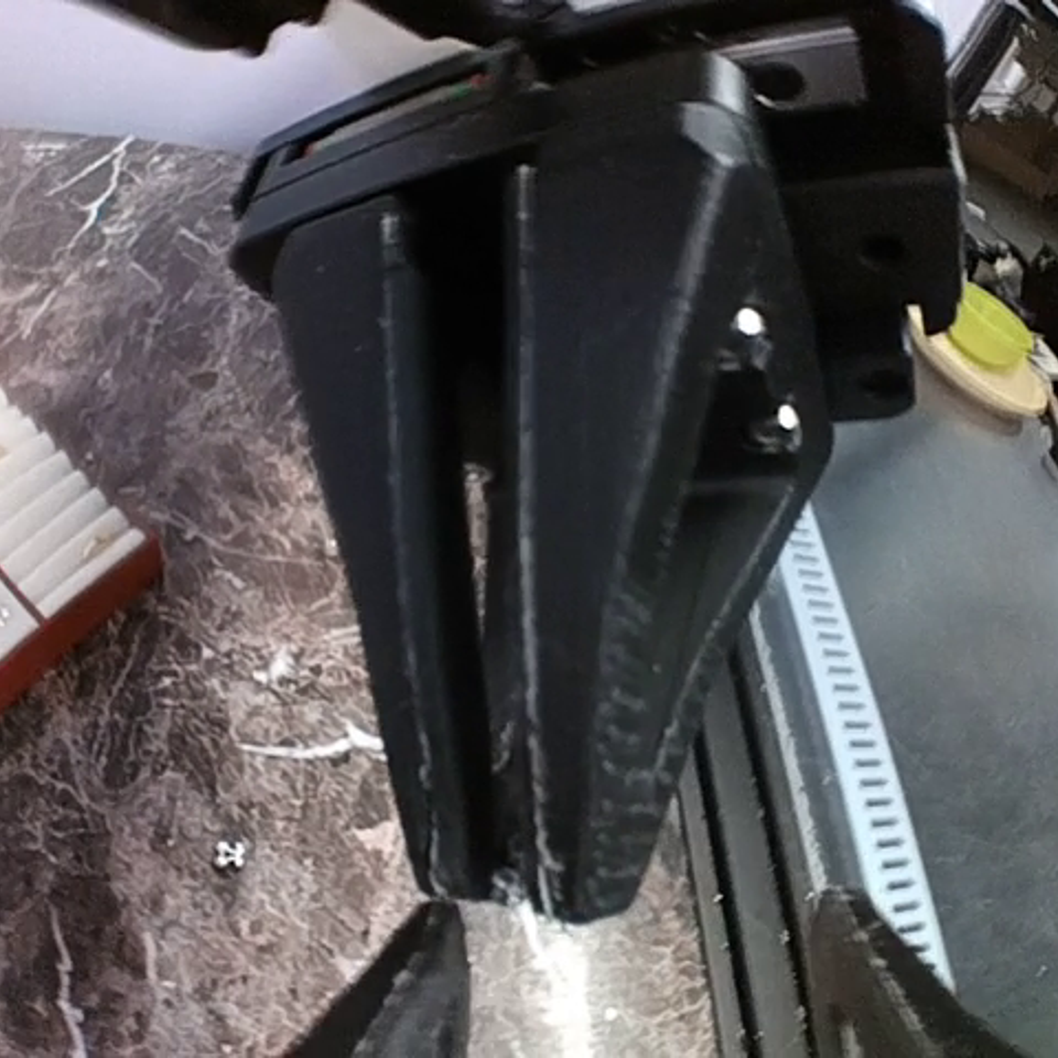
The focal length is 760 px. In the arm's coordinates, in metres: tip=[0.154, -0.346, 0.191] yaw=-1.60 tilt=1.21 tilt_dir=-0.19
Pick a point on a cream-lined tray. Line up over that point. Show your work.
Cream-lined tray: pixel (42, 556)
Going straight down, the gripper lands at: (435, 1032)
Offset right in the image: about -0.187 m
Offset up in the image: about 0.132 m
Image right, in the arm's axes = (cos(yaw), sin(yaw)) = (cos(-1.60), sin(-1.60)) = (-0.029, -1.000)
Image up, in the arm's axes = (-sin(yaw), cos(yaw)) = (1.000, -0.029)
Move = offset right * image right + offset up * image up = -0.187 * (-0.029, -1.000) + 0.132 * (1.000, -0.029) = (0.137, 0.183) m
New position = tip + move = (0.154, -0.346) + (0.137, 0.183) = (0.291, -0.163) m
Length of the move = sqrt(0.137^2 + 0.183^2) = 0.229 m
Lined up before moving (within 0.02 m)? 0.229 >= 0.02, so no
